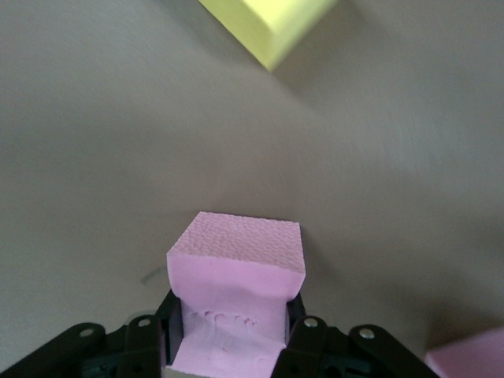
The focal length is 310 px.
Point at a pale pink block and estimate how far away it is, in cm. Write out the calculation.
Location: (237, 267)
Edges: (176, 295), (295, 295)
Size in pixels = 295 − 176 = 119 px
True size ≈ 5.4 cm
Distance from the camera = focal length × true size ÷ size in pixels = 310 × 5.4 ÷ 119 = 14.1 cm
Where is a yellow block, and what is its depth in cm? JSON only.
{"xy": [268, 27], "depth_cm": 12.2}
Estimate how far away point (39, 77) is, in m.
0.182
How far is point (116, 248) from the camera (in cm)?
19.6
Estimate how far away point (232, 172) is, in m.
0.187
